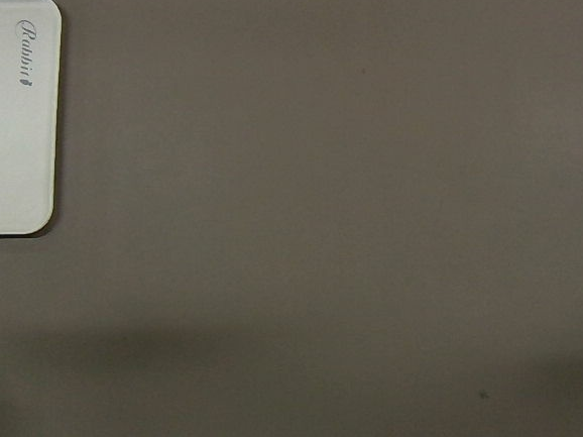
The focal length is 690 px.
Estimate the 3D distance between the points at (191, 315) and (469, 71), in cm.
46.5
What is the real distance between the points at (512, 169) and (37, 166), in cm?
59.3
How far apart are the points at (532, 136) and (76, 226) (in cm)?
58.0
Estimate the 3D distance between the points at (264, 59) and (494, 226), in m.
0.36
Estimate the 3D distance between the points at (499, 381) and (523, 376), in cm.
3.1
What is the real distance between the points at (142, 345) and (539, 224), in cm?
50.9
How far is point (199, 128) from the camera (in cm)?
87.6
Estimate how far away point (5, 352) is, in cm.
83.8
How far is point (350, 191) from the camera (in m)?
0.87
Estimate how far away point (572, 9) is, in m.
0.89
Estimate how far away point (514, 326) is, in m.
0.84
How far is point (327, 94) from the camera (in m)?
0.88
